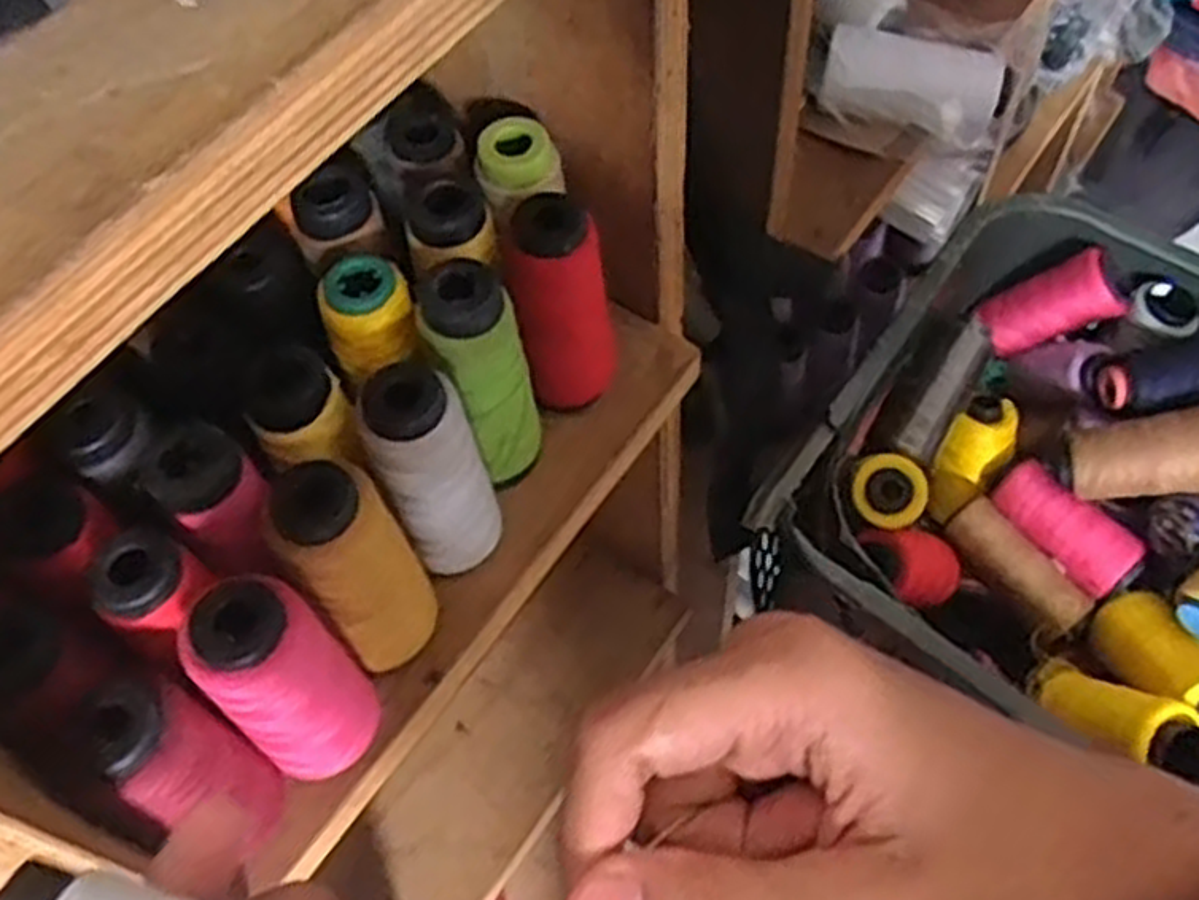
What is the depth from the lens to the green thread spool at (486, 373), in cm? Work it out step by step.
Edges: (435, 267), (533, 465)
True span parallel to the image plane ≈ 9.3 cm
Apparent span = sqrt((533 - 435)^2 + (465 - 267)^2) = 221 px
Focal length ≈ 1070 px
Distance from the camera = focal length * true span / apparent span = 1070 * 9.3 / 221 = 45.0 cm
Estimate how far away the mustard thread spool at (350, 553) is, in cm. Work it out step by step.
Edges: (288, 470), (418, 654)
True span parallel to the image plane ≈ 8.7 cm
Apparent span = sqrt((418 - 288)^2 + (654 - 470)^2) = 225 px
Distance from the camera = focal length * true span / apparent span = 1070 * 8.7 / 225 = 41.4 cm
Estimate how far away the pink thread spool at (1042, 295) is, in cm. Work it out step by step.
Edges: (990, 343), (1114, 280)
True span parallel to the image plane ≈ 10.6 cm
Apparent span = sqrt((1114 - 990)^2 + (343 - 280)^2) = 139 px
Distance from the camera = focal length * true span / apparent span = 1070 * 10.6 / 139 = 81.6 cm
